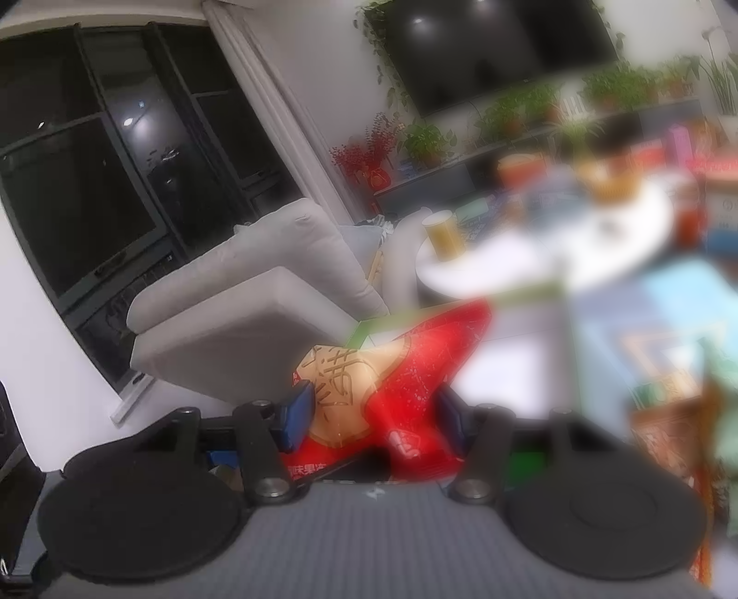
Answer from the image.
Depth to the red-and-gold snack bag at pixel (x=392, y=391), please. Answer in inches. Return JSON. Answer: {"answer_in": 4.8}
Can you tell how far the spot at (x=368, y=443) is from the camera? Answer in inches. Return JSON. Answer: {"answer_in": 4.6}
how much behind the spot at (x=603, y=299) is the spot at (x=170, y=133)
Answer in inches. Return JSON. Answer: {"answer_in": 42.2}
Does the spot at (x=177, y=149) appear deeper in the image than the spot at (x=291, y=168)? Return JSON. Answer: {"answer": false}
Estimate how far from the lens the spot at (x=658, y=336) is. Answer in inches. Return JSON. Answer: {"answer_in": 10.7}
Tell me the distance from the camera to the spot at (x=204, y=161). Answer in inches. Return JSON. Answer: {"answer_in": 64.6}
